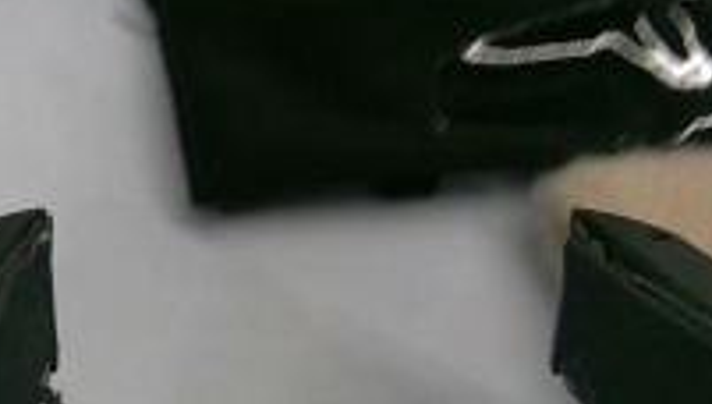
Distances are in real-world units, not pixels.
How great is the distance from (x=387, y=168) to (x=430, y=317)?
0.096ft

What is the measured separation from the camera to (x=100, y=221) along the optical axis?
146 millimetres

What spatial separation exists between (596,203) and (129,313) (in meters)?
0.084

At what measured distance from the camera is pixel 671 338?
0.079 metres

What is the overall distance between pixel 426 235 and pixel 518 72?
0.037 meters

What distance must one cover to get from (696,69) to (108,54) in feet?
0.395

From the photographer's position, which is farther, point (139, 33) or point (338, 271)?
point (139, 33)

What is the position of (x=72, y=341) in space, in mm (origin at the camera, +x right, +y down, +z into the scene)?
(-52, 26, 134)

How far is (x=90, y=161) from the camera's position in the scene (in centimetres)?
15.3

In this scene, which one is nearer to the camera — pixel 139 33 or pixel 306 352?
pixel 306 352

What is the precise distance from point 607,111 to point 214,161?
3.02 inches

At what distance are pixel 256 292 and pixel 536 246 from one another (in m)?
0.055

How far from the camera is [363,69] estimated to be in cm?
15.5

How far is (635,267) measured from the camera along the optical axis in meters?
0.087

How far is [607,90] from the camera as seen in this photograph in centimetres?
15.8

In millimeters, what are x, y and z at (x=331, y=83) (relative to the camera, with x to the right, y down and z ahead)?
(-5, -24, 155)

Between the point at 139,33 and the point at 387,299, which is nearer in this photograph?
the point at 387,299

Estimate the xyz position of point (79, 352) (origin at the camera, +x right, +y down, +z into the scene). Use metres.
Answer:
(-0.050, 0.027, 0.133)

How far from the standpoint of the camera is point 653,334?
3.20 inches

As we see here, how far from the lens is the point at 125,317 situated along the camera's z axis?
13.7 cm

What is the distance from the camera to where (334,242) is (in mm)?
150
